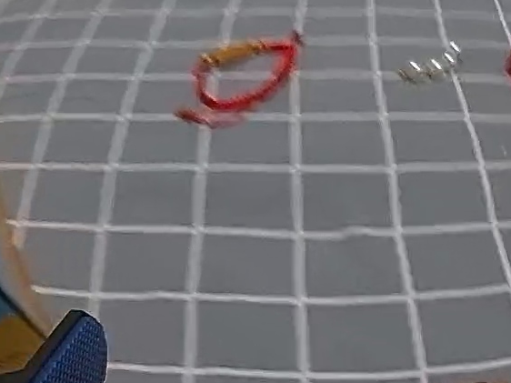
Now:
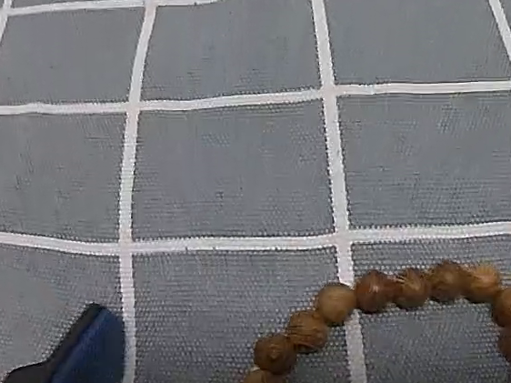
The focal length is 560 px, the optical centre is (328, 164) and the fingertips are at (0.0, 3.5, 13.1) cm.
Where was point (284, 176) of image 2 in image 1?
[388, 339]
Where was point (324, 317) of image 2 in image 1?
out of view
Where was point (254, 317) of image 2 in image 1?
out of view
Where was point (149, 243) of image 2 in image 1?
[317, 373]
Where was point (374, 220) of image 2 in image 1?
[438, 362]
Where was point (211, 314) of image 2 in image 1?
out of view
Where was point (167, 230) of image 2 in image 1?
[326, 367]
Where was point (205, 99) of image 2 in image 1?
[341, 297]
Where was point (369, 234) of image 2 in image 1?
[437, 369]
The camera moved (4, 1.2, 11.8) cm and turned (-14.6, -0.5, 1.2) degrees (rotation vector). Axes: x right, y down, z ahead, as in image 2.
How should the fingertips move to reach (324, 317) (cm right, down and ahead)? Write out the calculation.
Match in image 1: out of view, so can't triangulate
Estimated depth ≈ 10.7 cm
Right of the camera = (x - centre x) · depth / focal length = (324 - 328) · 10.7 / 560 = -0.1 cm
Down from the camera = (y - centre y) · depth / focal length = (317 - 164) · 10.7 / 560 = 2.9 cm
Offset = (right, down, depth) - fingertips = (-0.1, 2.9, 10.7) - (0.0, 3.5, 13.1) = (-0.1, -0.6, -2.4) cm
Between the fingers? maybe
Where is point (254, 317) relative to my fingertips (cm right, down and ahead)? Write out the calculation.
Match in image 1: out of view, so can't triangulate
Estimated depth ≈ 11.1 cm
Right of the camera = (x - centre x) · depth / focal length = (254 - 328) · 11.1 / 560 = -1.5 cm
Down from the camera = (y - centre y) · depth / focal length = (317 - 164) · 11.1 / 560 = 3.0 cm
Offset = (right, down, depth) - fingertips = (-1.5, 3.0, 11.1) - (0.0, 3.5, 13.1) = (-1.5, -0.5, -2.0) cm
Between the fingers? yes
